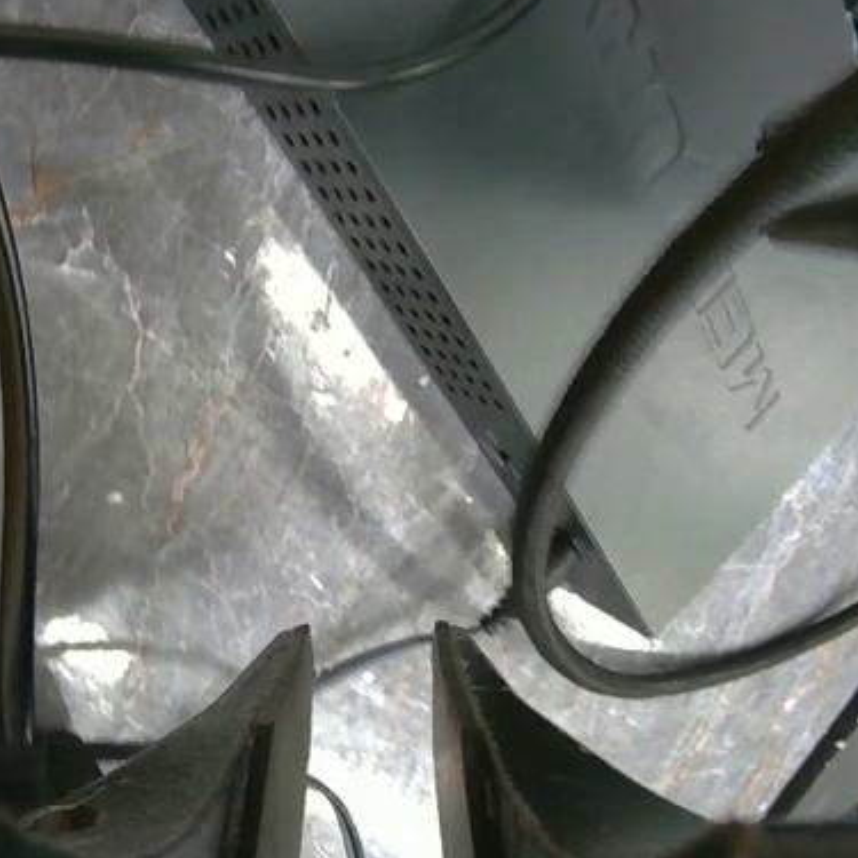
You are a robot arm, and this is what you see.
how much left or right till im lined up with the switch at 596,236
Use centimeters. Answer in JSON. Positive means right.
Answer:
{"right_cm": 4.0}
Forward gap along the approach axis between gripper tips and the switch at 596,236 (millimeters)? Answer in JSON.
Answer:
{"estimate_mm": 58}
